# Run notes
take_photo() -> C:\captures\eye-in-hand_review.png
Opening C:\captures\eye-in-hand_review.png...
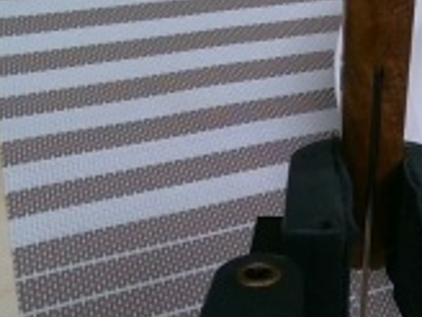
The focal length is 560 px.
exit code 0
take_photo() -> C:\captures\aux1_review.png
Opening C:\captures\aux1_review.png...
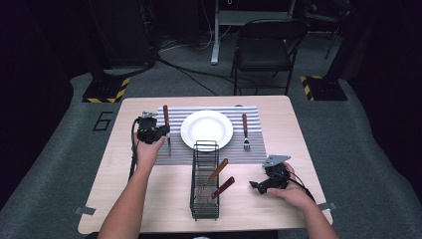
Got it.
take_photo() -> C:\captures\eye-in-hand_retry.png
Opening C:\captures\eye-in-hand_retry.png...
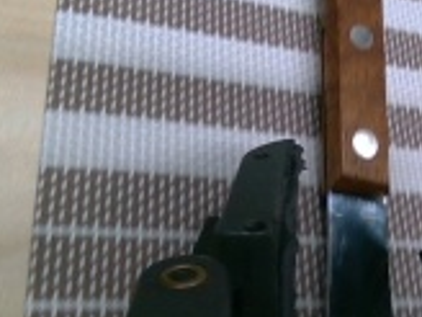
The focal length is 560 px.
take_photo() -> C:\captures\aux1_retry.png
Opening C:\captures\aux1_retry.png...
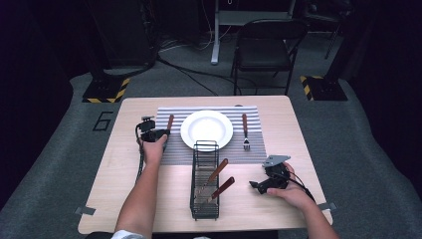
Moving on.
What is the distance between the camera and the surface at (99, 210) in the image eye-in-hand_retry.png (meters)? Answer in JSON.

{"estimate_m": 0.107}

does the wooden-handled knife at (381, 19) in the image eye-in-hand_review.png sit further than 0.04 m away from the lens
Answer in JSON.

{"estimate": true}

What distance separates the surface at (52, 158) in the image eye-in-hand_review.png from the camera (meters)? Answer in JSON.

{"estimate_m": 0.230}

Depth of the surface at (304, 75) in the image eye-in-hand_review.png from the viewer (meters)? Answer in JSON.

{"estimate_m": 0.255}

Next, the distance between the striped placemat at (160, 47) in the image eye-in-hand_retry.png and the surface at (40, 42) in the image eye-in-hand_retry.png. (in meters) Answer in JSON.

{"estimate_m": 0.023}

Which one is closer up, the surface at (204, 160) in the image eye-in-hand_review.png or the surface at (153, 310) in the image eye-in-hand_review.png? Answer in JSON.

{"estimate": "surface at (153, 310) in the image eye-in-hand_review.png"}

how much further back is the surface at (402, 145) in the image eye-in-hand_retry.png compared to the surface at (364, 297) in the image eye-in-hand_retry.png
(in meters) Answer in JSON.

{"estimate_m": 0.024}

